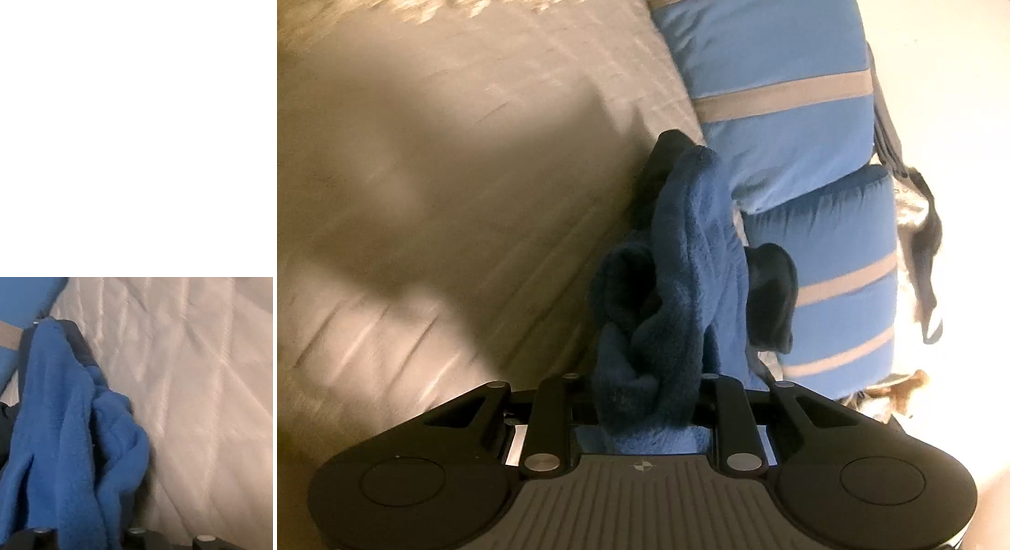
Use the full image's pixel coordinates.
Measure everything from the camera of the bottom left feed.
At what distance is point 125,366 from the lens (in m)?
0.290

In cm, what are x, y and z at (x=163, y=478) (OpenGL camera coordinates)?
(1.8, -4.3, -21.0)

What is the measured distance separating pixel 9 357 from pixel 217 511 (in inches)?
17.99

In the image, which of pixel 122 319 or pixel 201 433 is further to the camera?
pixel 122 319

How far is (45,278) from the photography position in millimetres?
440

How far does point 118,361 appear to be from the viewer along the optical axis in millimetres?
303

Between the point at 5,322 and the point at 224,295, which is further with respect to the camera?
the point at 5,322

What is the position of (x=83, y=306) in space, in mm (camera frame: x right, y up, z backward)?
(-62, 133, -378)

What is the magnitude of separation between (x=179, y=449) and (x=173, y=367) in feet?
0.202

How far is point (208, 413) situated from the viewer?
19.4cm

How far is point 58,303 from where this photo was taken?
460mm

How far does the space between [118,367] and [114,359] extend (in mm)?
16

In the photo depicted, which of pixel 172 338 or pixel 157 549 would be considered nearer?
pixel 157 549

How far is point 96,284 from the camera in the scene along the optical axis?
356 mm

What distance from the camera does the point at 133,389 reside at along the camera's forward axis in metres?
0.267

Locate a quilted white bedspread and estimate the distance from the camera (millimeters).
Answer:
(259, 342), 180 millimeters

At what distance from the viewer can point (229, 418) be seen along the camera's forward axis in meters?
0.183

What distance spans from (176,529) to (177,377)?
10.2 cm
